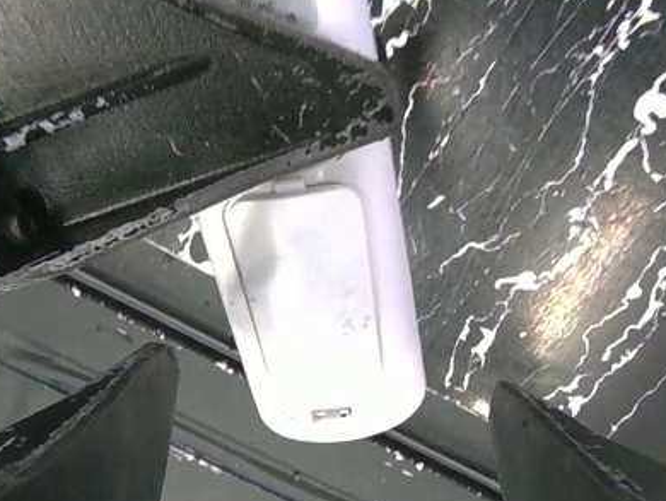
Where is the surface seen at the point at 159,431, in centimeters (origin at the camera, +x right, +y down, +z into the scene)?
(-3.5, 3.7, 13.3)

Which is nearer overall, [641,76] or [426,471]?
[641,76]

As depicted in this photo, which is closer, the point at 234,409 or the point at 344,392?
the point at 344,392

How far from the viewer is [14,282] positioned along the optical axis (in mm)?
120

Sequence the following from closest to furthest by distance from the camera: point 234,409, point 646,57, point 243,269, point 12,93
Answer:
point 12,93 < point 243,269 < point 646,57 < point 234,409

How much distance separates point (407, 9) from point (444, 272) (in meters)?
0.126

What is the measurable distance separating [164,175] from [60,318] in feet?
0.857

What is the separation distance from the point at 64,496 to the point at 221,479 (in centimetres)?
31.6

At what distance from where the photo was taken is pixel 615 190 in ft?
1.072

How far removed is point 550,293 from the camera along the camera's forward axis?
345mm

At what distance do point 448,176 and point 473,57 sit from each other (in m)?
0.055

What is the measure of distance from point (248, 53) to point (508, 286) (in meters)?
0.254

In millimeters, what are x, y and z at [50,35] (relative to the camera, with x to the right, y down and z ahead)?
(-48, -36, 116)

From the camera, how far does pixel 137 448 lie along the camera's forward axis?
0.384 feet

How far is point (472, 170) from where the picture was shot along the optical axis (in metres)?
0.326

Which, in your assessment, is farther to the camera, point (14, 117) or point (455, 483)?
point (455, 483)

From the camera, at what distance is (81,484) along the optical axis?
0.299 ft

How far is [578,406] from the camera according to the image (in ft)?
1.196

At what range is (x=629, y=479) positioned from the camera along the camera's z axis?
0.090 metres

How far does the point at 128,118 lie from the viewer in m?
0.123

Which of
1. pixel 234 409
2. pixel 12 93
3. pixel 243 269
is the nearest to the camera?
pixel 12 93

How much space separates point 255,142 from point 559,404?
29.6cm

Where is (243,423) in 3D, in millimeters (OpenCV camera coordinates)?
(-51, 98, 374)
